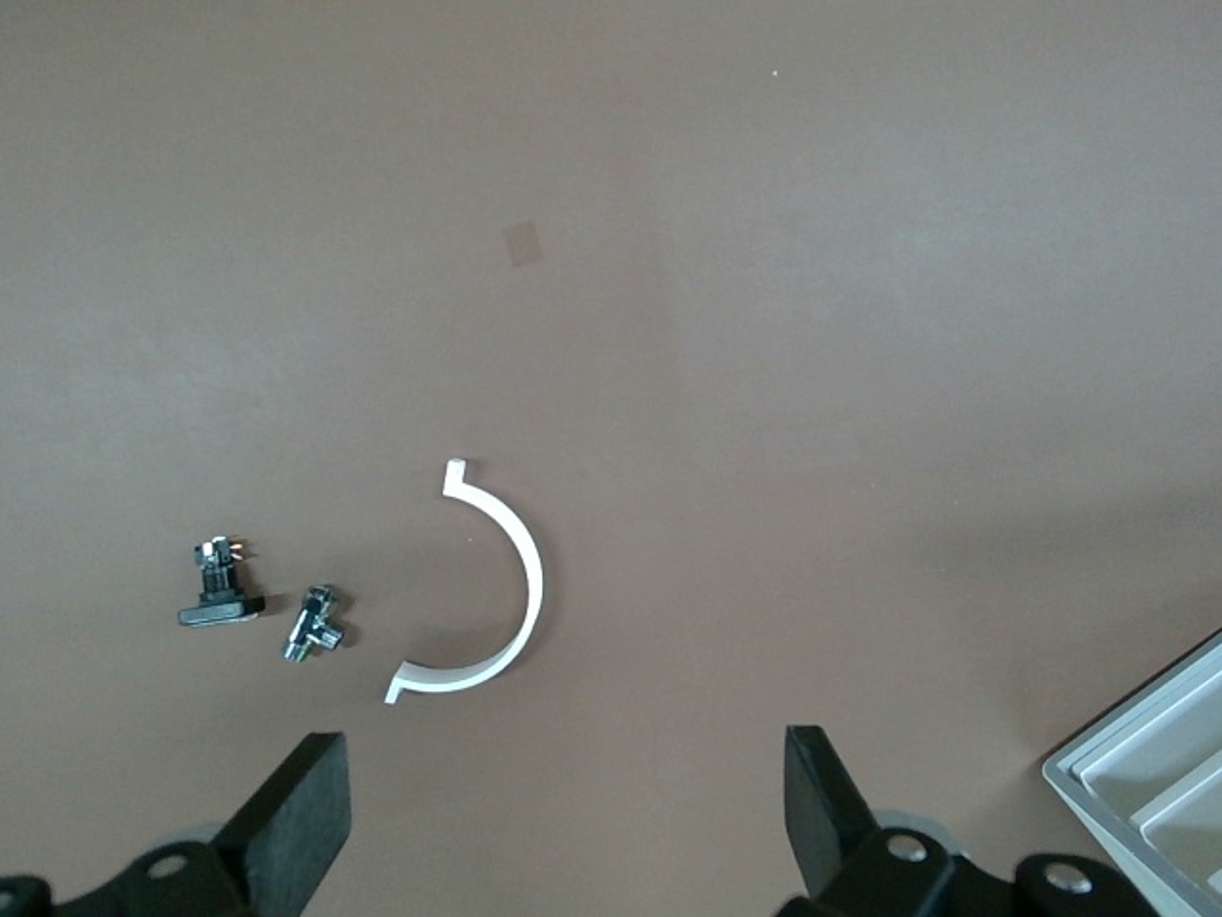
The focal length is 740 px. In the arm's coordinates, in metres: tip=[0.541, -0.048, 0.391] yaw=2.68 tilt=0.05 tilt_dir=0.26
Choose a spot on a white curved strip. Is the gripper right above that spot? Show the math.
White curved strip: at (413, 677)
Where the gripper would land: (623, 485)
Error right in the image ≈ -0.163 m
Error up in the image ≈ -0.144 m
Image right, in the arm's axes = (cos(yaw), sin(yaw)) = (cos(2.68), sin(2.68)) = (-0.895, 0.445)
Image up, in the arm's axes = (-sin(yaw), cos(yaw)) = (-0.445, -0.895)
Move = error right * image right + error up * image up = -0.163 * (-0.895, 0.445) + (-0.144) * (-0.445, -0.895) = (0.210, 0.056) m
Target = tip + move = (0.541, -0.048) + (0.210, 0.056) = (0.751, 0.008) m
Length of the move = sqrt(0.210^2 + 0.056^2) = 0.217 m
Lined up (within 0.02 m)? 0.217 >= 0.02, so no
